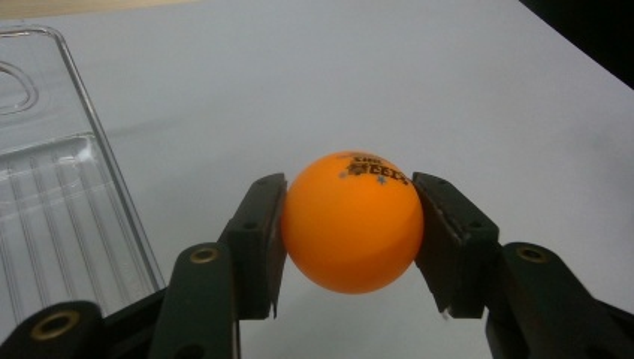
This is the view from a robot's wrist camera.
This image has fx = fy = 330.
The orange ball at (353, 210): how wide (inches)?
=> Maybe 1.3 in.
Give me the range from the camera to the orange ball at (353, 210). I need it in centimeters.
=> Estimated at 6.7 cm.
